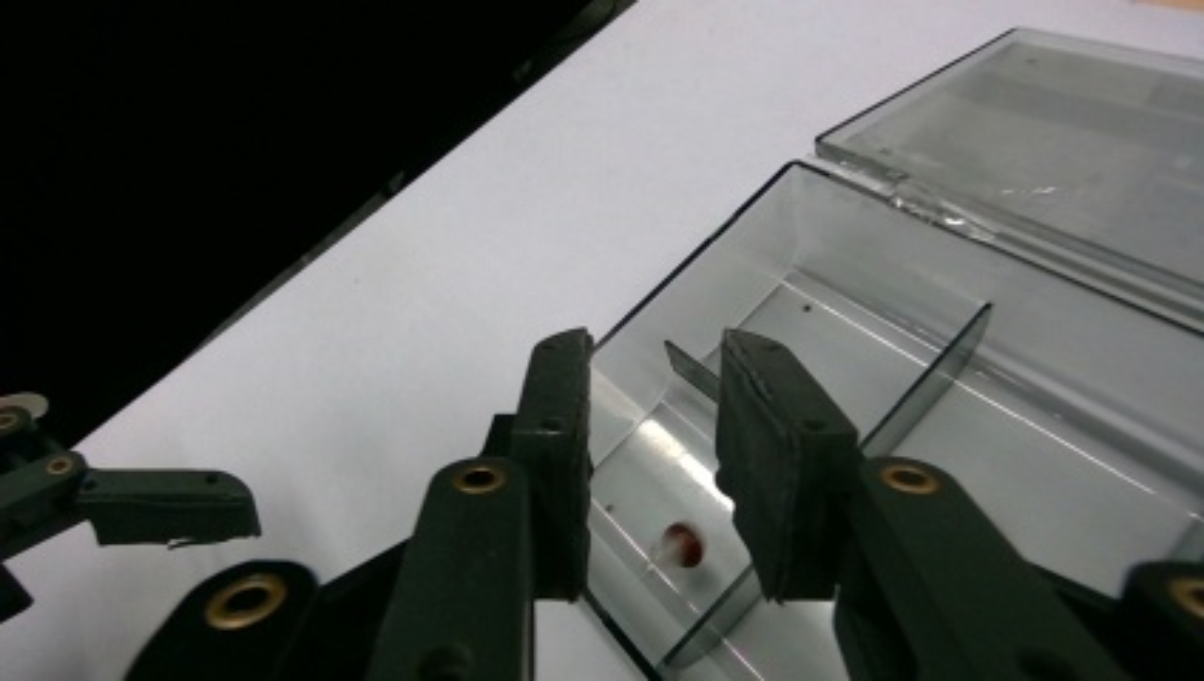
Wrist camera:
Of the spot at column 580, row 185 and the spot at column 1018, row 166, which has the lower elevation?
the spot at column 580, row 185
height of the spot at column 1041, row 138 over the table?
1 inch
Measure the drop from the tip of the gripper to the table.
3 inches
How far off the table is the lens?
7 inches
